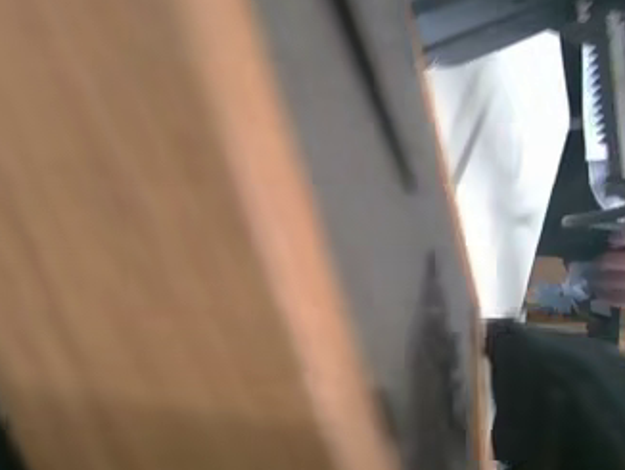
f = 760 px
- Can you tell how far point (68, 453) is from the camera in millimeters? Roughly is fine.
- ~59 millimetres.
- Along the viewing direction, how far away is point (125, 382) in millimeters? Roughly is fine.
- ~55 millimetres.
- What depth would a depth sensor at the camera report for point (273, 344) in millimeters? Roughly is fine.
- ~53 millimetres.
- If I'm looking through this camera, how far away is point (507, 27) in millimeters? Roughly is fine.
- ~172 millimetres.
- which of point (608, 365) and point (16, 432) does the camera see from farther away
- Point (608, 365).
